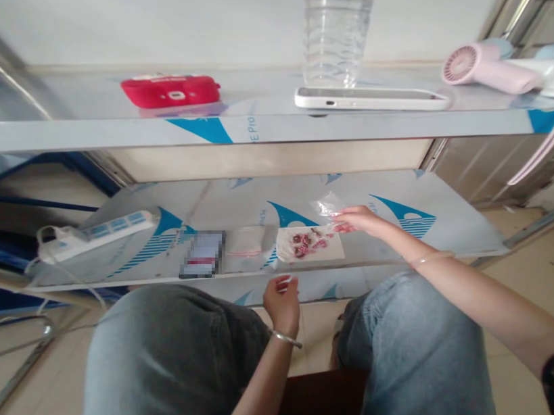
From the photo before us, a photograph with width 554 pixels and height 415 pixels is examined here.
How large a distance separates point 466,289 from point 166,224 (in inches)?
28.76

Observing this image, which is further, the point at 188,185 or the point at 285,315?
the point at 188,185

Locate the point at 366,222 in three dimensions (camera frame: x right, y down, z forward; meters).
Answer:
(0.156, 0.034, 0.357)

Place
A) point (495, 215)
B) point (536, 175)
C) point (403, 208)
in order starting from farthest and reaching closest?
point (495, 215) > point (536, 175) > point (403, 208)

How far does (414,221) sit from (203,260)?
0.587 m

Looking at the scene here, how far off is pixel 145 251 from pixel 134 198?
1.032 ft

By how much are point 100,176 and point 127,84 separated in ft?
2.550

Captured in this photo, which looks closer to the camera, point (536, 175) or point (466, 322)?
point (466, 322)

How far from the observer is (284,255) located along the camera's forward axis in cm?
56.3

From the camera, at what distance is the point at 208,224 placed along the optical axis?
68.7cm

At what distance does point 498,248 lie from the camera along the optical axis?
45.7cm

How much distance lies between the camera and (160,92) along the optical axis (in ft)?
0.744

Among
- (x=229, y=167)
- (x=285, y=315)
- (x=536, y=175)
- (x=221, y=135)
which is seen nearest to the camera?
(x=221, y=135)

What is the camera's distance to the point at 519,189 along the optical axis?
3.447 feet

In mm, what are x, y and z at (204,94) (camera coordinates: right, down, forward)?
(-75, -162, 240)

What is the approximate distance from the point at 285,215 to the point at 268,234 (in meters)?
0.101

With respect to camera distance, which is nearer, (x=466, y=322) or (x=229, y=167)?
(x=466, y=322)

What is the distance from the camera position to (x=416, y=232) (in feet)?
1.775

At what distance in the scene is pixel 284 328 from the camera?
33.0 centimetres

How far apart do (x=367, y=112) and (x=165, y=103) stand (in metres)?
0.203

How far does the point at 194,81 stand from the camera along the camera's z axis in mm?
231

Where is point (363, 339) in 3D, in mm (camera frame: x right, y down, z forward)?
(146, 293, 356)

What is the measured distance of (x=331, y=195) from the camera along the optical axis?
1.462ft
